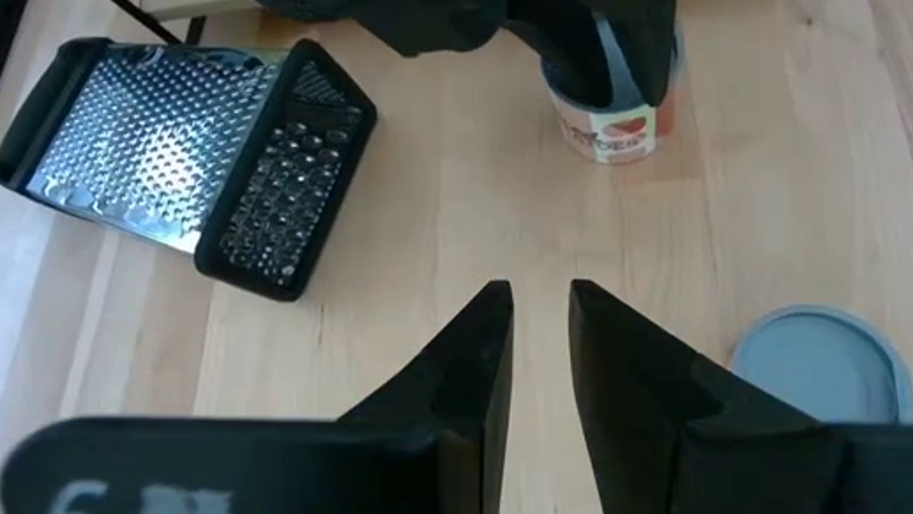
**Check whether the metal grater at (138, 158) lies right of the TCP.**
nope

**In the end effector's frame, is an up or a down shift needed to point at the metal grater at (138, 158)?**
Move down.

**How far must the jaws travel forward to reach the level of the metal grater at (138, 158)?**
About 7.7 in along the axis.

